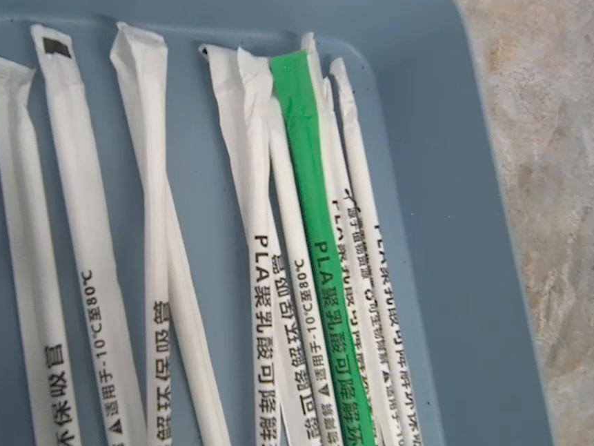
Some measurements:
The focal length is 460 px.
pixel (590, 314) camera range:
27cm
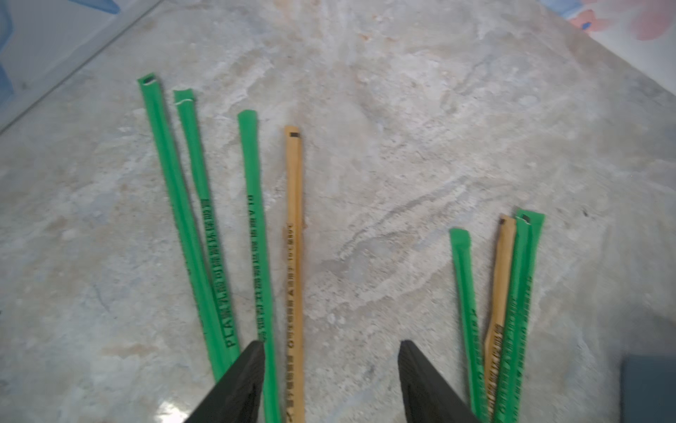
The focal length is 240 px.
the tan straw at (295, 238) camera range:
16cm
